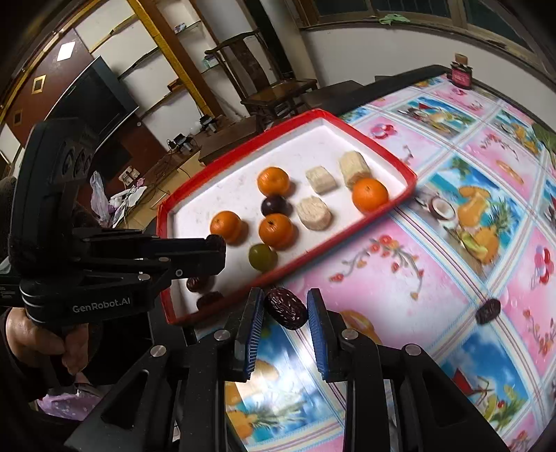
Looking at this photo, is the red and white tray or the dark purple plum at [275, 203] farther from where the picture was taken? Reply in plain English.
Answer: The red and white tray is the farther one.
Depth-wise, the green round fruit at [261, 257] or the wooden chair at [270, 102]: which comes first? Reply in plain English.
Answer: Going with the green round fruit.
